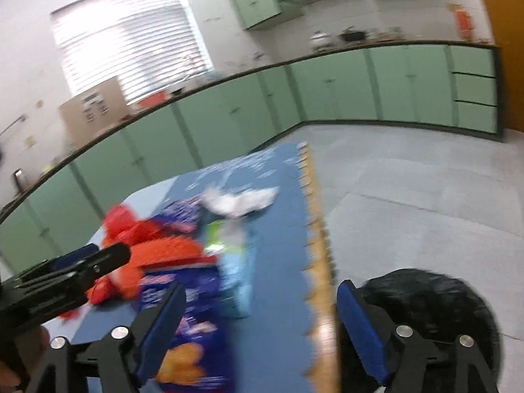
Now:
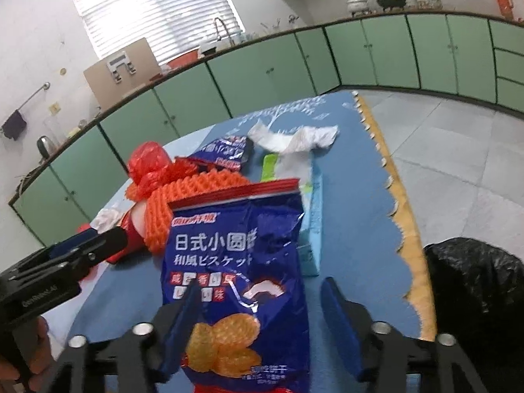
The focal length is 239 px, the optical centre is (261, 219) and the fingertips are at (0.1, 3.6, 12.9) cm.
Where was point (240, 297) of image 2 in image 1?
[189, 332]
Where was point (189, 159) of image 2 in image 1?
[153, 221]
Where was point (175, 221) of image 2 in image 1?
[141, 281]
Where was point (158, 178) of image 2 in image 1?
[129, 238]
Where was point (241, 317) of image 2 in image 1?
[191, 345]
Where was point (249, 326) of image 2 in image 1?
[197, 351]
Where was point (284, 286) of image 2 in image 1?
[216, 325]
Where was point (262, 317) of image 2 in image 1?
[205, 345]
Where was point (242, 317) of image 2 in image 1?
[192, 345]
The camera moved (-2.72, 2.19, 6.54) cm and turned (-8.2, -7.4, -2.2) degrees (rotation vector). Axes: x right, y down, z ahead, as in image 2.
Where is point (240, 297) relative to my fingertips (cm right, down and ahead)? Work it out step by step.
Match in image 1: (189, 332)
Lens distortion: too large to triangulate
Depth by eye ≈ 12.0 cm
Right of the camera ≈ -1.1 cm
Down from the camera ≈ 4.1 cm
Offset = (right, down, depth) - fingertips = (-1.1, 4.1, 12.0) - (0.1, 3.6, 12.9) = (-1.2, 0.5, -0.9) cm
Is that point where the fingertips would close? yes
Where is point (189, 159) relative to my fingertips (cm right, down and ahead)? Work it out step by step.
Match in image 1: (153, 221)
Lens distortion: too large to triangulate
Depth by eye ≈ 26.8 cm
Right of the camera ≈ -8.5 cm
Down from the camera ≈ -7.1 cm
Offset = (right, down, depth) - fingertips = (-8.5, -7.1, 26.8) - (0.1, 3.6, 12.9) = (-8.6, -10.7, 13.9) cm
Is that point where the fingertips would close? no
